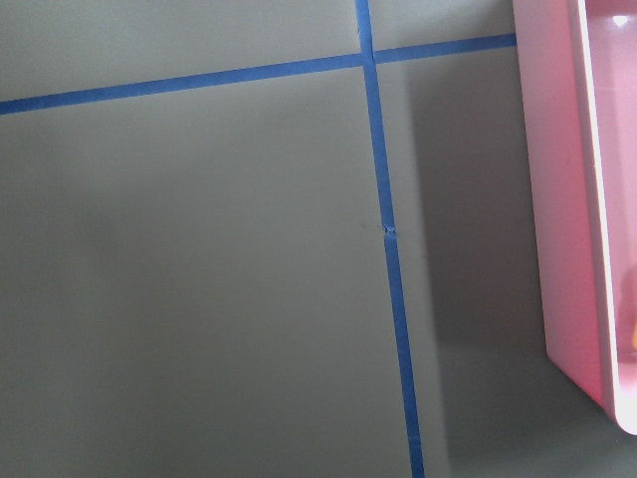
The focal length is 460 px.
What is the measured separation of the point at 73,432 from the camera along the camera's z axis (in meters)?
0.376

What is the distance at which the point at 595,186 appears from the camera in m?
0.266

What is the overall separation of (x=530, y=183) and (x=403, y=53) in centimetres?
14.2

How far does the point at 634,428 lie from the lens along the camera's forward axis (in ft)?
0.903

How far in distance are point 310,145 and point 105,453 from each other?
29.9 cm

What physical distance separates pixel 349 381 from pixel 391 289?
0.082 meters

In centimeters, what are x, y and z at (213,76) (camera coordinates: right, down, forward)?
(-8.2, -12.8, 35.9)

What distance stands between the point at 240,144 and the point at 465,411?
10.95 inches

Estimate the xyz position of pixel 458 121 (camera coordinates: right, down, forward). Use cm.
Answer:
(10.8, -9.3, 36.0)

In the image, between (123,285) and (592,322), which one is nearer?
(592,322)

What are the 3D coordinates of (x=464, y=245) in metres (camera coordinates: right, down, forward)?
(0.115, 0.003, 0.365)

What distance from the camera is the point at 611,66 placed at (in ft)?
1.165

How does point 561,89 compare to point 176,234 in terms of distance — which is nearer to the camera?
point 561,89

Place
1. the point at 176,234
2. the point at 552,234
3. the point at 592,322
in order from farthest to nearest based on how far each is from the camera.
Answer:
1. the point at 176,234
2. the point at 552,234
3. the point at 592,322

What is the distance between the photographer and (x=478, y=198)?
36.3 cm

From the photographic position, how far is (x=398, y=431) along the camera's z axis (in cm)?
37.4

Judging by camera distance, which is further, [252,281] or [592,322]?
[252,281]

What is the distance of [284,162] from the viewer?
363mm

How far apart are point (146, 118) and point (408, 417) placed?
316 mm

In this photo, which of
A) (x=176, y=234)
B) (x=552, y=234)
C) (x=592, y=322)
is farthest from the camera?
(x=176, y=234)

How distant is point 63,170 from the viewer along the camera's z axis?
0.364 meters

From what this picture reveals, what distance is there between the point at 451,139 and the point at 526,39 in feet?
0.285

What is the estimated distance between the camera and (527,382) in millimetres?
371
